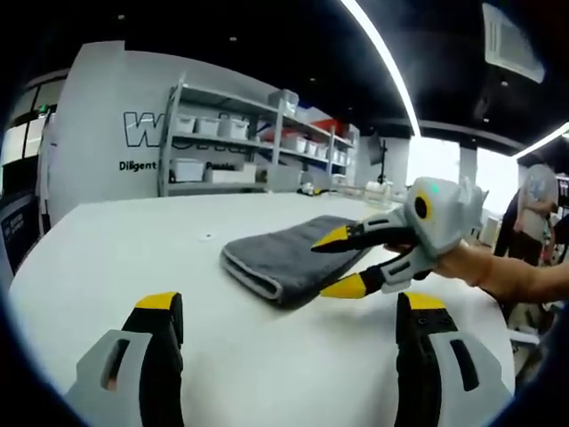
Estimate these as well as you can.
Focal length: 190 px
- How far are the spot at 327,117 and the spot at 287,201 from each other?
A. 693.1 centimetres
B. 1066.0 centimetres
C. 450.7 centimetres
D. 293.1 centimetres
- C. 450.7 centimetres
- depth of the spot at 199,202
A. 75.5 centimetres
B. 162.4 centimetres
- A. 75.5 centimetres
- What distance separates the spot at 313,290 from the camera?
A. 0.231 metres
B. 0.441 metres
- A. 0.231 metres
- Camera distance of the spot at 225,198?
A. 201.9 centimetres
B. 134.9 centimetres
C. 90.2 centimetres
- C. 90.2 centimetres
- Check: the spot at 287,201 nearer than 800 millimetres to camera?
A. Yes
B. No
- B. No
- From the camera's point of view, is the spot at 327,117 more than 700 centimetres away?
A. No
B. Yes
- A. No
